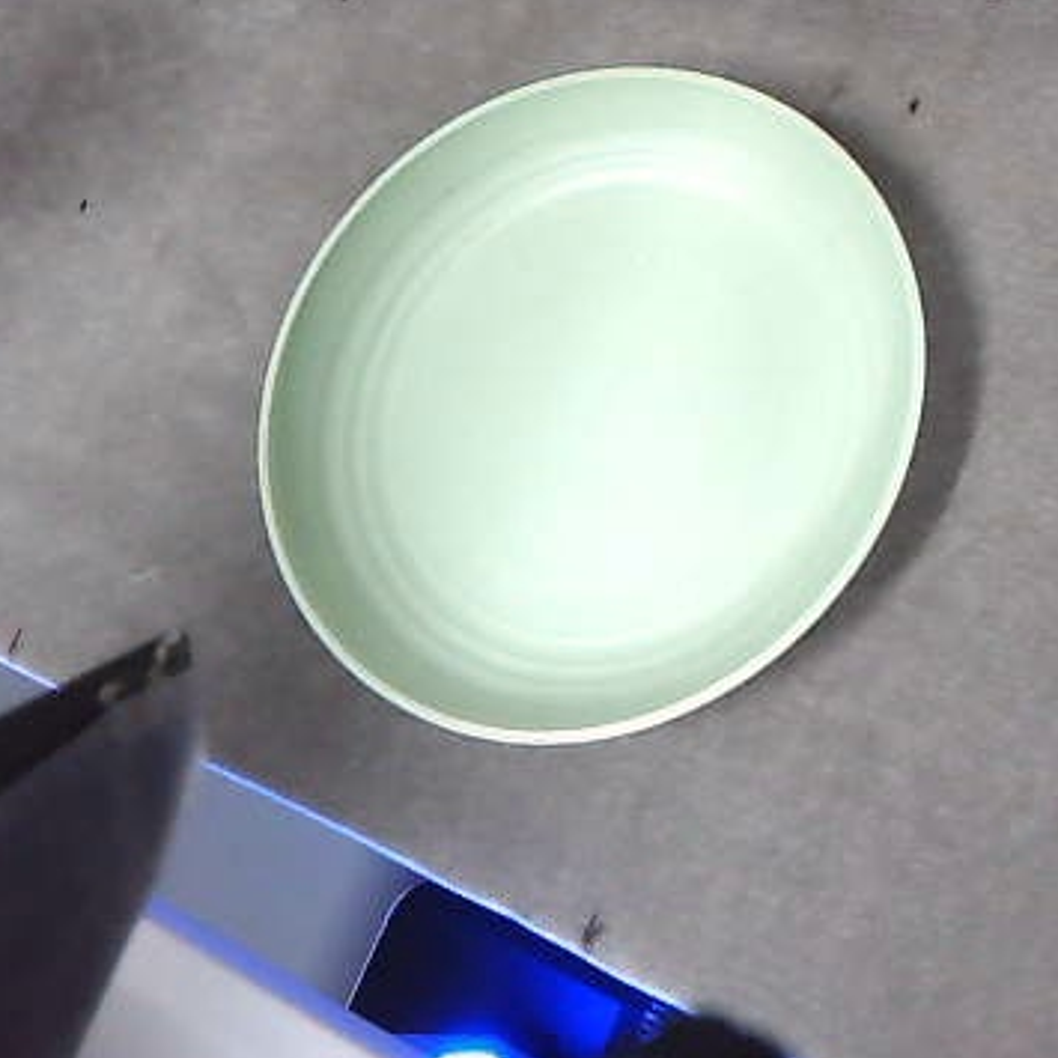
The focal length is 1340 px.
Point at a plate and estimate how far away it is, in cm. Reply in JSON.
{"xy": [594, 400], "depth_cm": 38.8}
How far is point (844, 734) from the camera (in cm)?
34.4
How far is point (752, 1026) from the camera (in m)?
0.322
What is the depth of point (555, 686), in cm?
36.0
